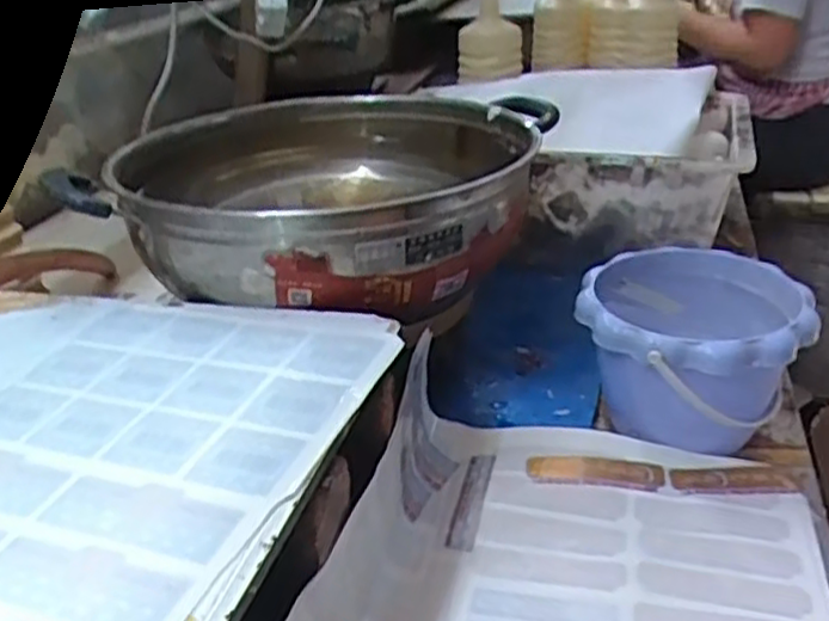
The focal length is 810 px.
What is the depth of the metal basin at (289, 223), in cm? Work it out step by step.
Opposite edges: (42, 174), (523, 224)
Physical span ≈ 38.5 cm
Span in the image = √((523 − 42)² + (224 − 174)²) = 484 px
Depth = focal length × physical span ÷ span in the image = 810 × 38.5 ÷ 484 = 64.4 cm
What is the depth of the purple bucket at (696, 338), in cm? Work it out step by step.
Opposite edges: (573, 315), (819, 315)
Physical span ≈ 18.0 cm
Span in the image = 819 − 573 = 246 px
Depth = focal length × physical span ÷ span in the image = 810 × 18.0 ÷ 246 = 59.3 cm
